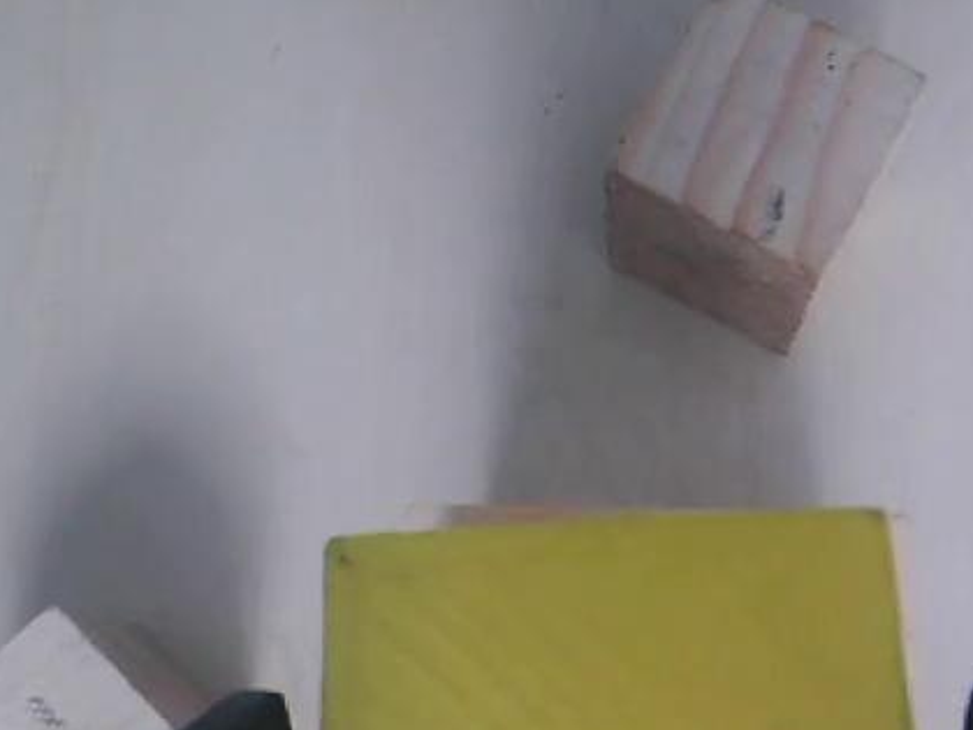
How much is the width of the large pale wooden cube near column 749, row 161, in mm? 50
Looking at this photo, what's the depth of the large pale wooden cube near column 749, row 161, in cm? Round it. 23
